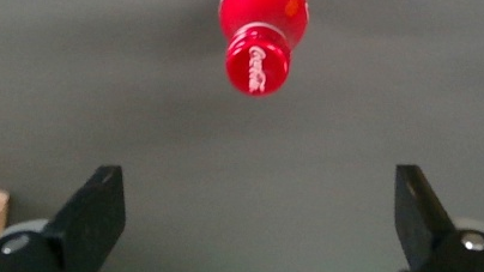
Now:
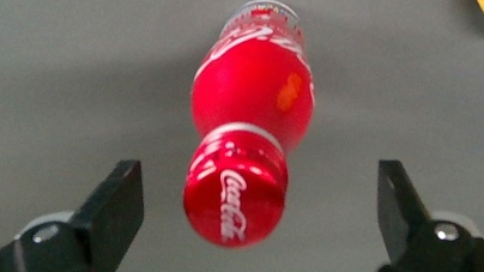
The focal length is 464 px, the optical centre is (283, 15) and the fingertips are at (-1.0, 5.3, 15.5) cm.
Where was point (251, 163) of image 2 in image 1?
[268, 43]
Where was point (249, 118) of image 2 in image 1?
[265, 20]
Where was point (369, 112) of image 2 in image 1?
[353, 34]
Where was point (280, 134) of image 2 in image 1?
[286, 33]
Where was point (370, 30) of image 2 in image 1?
out of view
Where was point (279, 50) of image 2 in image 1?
out of view
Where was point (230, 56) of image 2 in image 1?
out of view
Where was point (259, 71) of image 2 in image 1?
out of view
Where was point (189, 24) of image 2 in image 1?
out of view
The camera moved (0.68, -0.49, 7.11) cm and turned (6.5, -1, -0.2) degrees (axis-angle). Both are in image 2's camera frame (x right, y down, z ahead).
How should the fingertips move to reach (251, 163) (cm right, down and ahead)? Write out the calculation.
In image 1: (268, 43)
Lens distortion: small
With the camera's turn undone = (268, 43) rotated by (-6.5, 1, 0.2) degrees = (276, 96)
Parallax in y = 96 - 163 = -67 px
Pixels from centre = 96 - 15 = 81 px
Depth = (focal length * move down - pixels from centre * move ahead) / parallax = (464 * (-0.49) - 81 * 7.11) / (-67) = (-227.36 - 575.91) / (-67) = -803.27 / (-67) = 12.0 cm
Right of the camera = (x - centre x) * depth / focal length = (251 - 283) * 12.0 / 464 = -0.8 cm
Down from the camera = (y - centre y) * depth / focal length = (163 - 15) * 12.0 / 464 = 3.8 cm
From the fingertips = (right, down, depth) - fingertips = (-0.8, 3.8, 12.0) - (-1.0, 5.3, 15.5) = (0.2, -1.5, -3.5) cm
Between the fingers? no
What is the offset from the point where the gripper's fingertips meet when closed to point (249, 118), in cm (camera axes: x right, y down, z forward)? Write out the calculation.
In image 1: (265, 20)
Lens distortion: small
With the camera's turn undone = (265, 20) rotated by (-6.5, 1, 0.2) degrees = (273, 73)
Parallax in y = 73 - 118 = -45 px
Pixels from centre = 73 - 15 = 58 px
Depth = (focal length * move down - pixels from centre * move ahead) / parallax = (464 * (-0.49) - 58 * 7.11) / (-45) = (-227.36 - 412.38) / (-45) = -639.74 / (-45) = 14.2 cm
Right of the camera = (x - centre x) * depth / focal length = (249 - 283) * 14.2 / 464 = -1.0 cm
Down from the camera = (y - centre y) * depth / focal length = (118 - 15) * 14.2 / 464 = 3.2 cm
From the fingertips = (right, down, depth) - fingertips = (-1.0, 3.2, 14.2) - (-1.0, 5.3, 15.5) = (0.0, -2.1, -1.3) cm
Between the fingers? no
